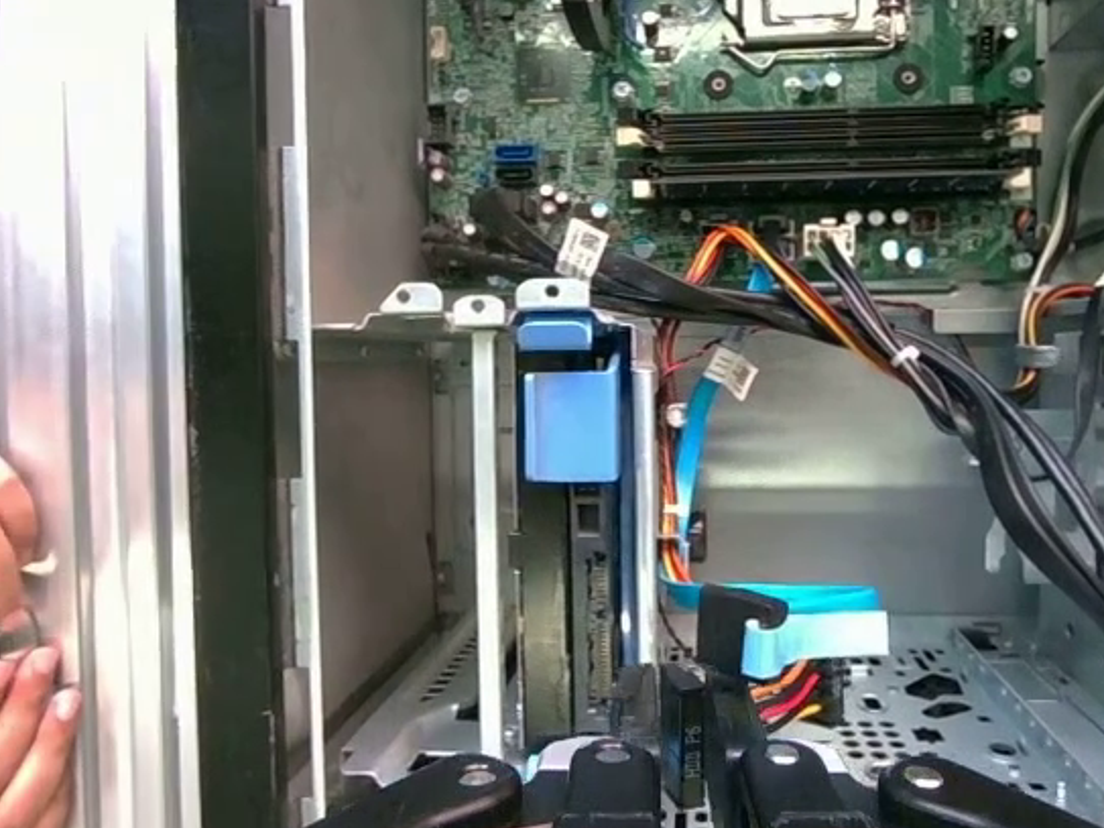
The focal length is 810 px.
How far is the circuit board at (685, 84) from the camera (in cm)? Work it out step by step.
Real size ≈ 24.4 cm
Opposite edges: (430, 84), (1037, 84)
Size in pixels = 1037 - 430 = 607 px
Depth = focal length · real size / size in pixels = 810 · 24.4 / 607 = 32.6 cm
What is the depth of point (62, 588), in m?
0.370
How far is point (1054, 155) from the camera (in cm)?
32.0
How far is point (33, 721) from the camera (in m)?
0.360
